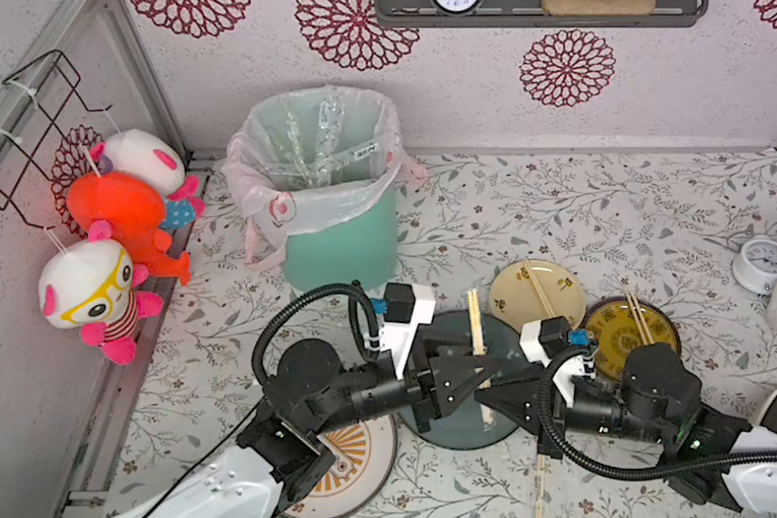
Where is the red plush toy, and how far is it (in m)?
(130, 205), 0.910 m
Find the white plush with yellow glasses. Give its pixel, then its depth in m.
(93, 287), 0.802 m
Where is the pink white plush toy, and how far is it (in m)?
(135, 154), 0.954 m
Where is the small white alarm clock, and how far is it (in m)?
(762, 260), 1.036 m
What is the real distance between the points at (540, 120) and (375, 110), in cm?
41.5
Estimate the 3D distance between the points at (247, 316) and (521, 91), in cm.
61.9
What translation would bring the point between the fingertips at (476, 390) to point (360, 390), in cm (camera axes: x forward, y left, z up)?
-6.3, 11.8, 1.7
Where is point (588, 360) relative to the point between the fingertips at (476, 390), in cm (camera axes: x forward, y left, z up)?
-6.3, -11.1, 4.8
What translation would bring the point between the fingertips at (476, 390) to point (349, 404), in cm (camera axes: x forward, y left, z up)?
-6.5, 12.9, 0.4
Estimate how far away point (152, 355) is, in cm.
97.2
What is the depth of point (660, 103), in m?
1.205
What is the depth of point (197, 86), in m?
1.162
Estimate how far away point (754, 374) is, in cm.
95.3
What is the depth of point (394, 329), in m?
0.630
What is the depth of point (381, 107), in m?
0.941
